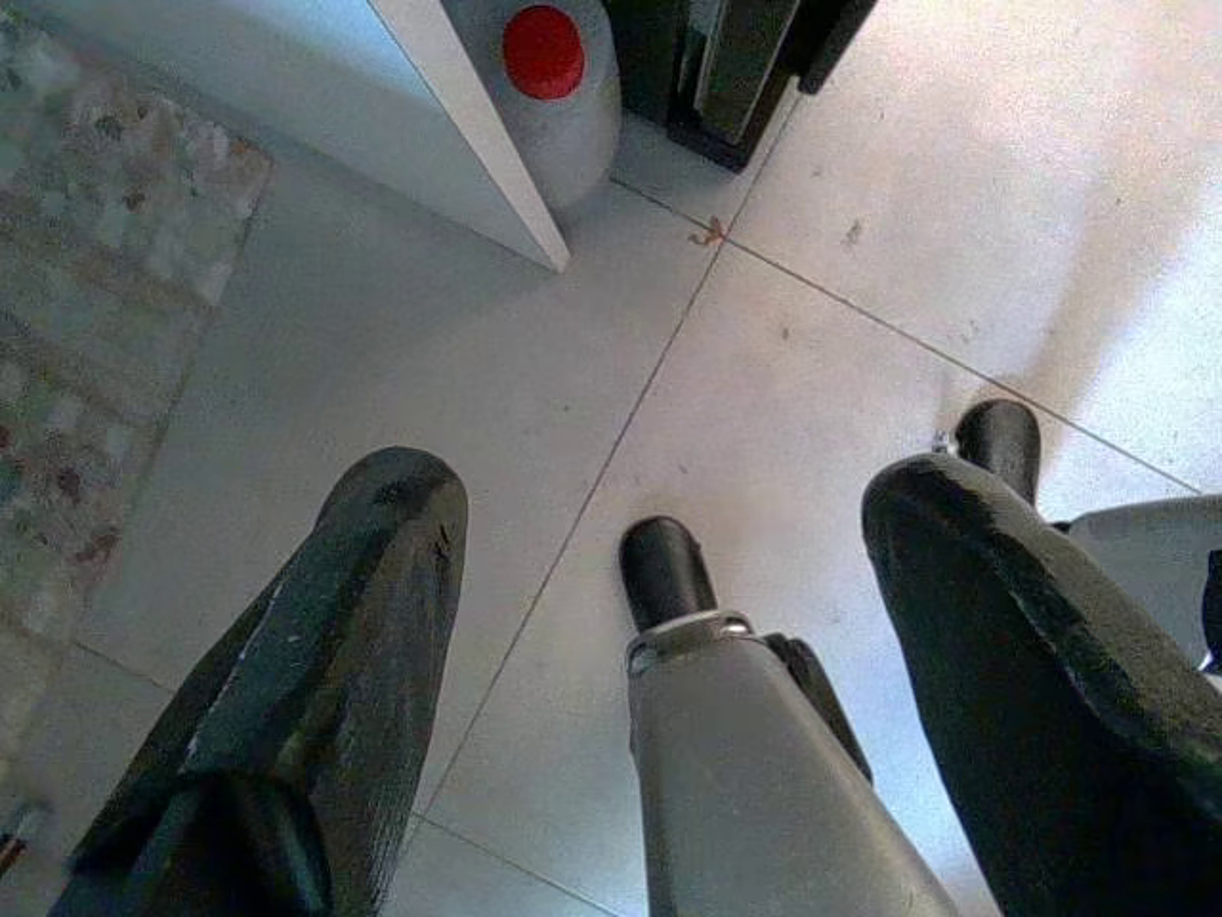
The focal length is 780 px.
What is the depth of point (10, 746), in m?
0.67
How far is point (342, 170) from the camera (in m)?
0.63
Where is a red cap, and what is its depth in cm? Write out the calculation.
Position in the image: (550, 58)
Edge pixels: (503, 54), (585, 54)
Span in the image = 585 - 503 = 82 px
Real span ≈ 4.1 cm
Depth = focal length · real span / span in the image = 780 · 4.1 / 82 = 39.0 cm
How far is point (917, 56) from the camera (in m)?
0.60
